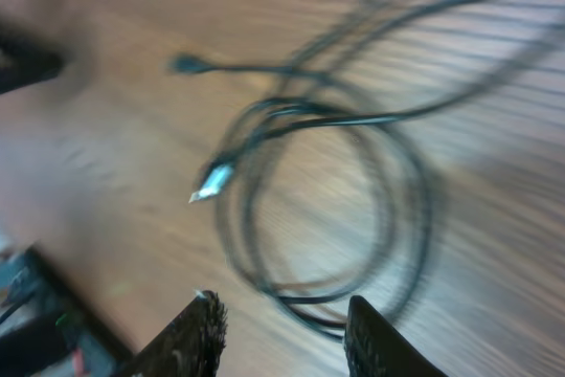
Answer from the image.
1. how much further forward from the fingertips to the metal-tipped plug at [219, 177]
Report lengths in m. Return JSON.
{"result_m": 0.198}
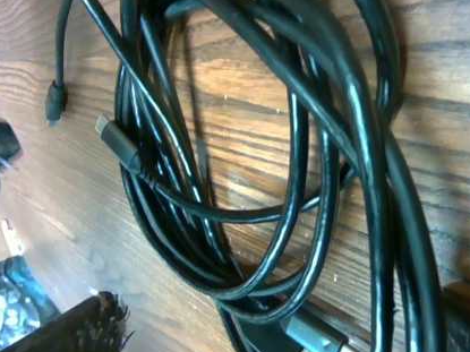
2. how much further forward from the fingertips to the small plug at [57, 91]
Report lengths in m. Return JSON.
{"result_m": 0.148}
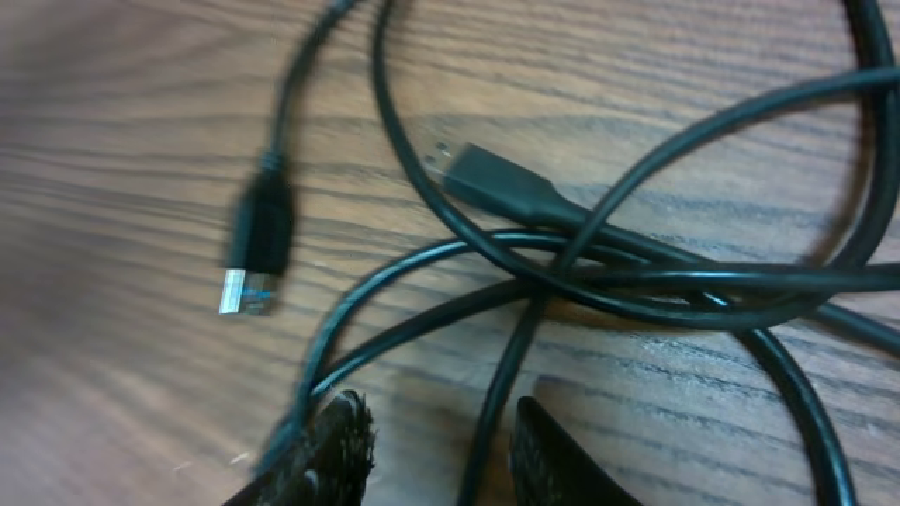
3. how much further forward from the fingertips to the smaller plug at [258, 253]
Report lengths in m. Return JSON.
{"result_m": 0.050}
